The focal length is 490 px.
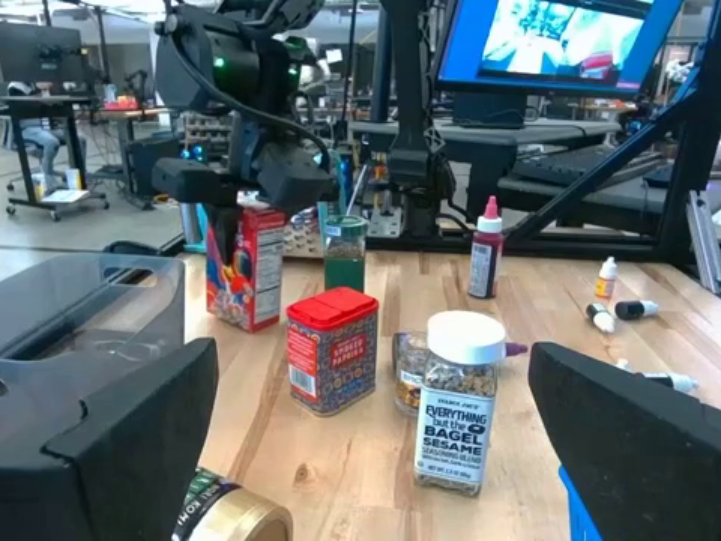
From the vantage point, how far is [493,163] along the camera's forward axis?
1.045m

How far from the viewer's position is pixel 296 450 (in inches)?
14.51

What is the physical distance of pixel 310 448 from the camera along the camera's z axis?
0.371 metres

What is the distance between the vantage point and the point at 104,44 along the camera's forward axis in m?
3.606

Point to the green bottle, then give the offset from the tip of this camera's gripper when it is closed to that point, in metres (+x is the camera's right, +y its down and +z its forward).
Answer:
[344, 254], offset (-0.022, -0.037, 0.420)

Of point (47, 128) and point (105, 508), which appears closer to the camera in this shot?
point (105, 508)

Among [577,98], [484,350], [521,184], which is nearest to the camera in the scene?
[484,350]

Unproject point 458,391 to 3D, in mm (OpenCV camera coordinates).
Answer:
(61, 76, 309)

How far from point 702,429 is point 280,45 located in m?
0.421

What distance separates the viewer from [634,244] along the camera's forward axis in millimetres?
787

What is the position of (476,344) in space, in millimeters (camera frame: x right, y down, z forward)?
(69, 45, 295)

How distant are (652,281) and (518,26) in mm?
638

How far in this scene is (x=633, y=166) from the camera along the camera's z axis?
3.033 feet

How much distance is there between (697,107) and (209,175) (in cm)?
65.7

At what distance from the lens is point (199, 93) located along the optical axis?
38.2 centimetres

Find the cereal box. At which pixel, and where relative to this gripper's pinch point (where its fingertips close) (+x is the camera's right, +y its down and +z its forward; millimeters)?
(244, 268), offset (-127, -23, 397)

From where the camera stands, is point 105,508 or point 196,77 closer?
point 105,508

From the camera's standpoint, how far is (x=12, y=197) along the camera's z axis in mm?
3129

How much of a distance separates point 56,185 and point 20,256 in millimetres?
1250
